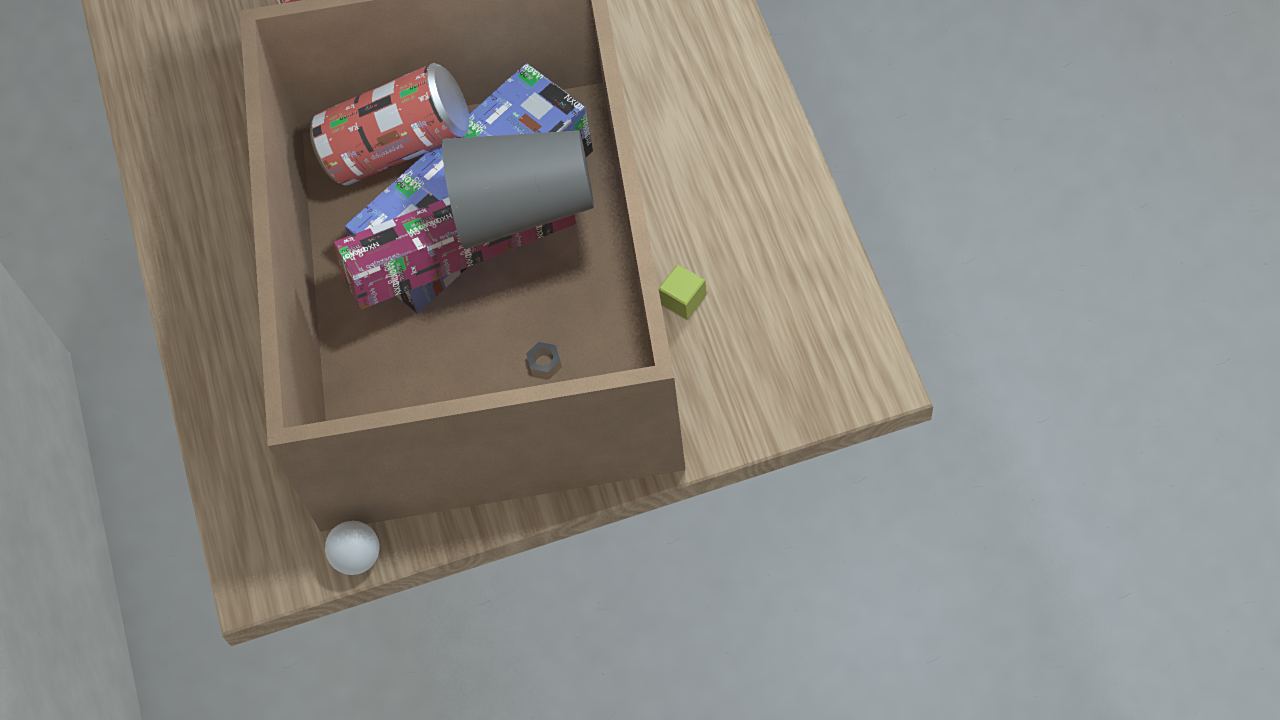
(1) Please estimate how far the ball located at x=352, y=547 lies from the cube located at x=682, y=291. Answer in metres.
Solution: Approx. 0.34 meters.
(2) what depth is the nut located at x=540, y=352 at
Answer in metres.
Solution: Approx. 1.55 meters.
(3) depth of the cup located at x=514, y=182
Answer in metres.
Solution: Approx. 1.41 meters.
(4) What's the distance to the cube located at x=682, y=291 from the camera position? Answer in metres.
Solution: Approx. 1.54 meters.
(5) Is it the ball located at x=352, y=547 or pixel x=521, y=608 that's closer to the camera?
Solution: The ball located at x=352, y=547.
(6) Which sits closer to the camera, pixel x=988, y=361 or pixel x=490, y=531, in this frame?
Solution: Pixel x=490, y=531.
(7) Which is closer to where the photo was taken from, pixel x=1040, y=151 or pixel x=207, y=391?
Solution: Pixel x=207, y=391.
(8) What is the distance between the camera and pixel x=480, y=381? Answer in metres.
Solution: Approx. 1.55 meters.
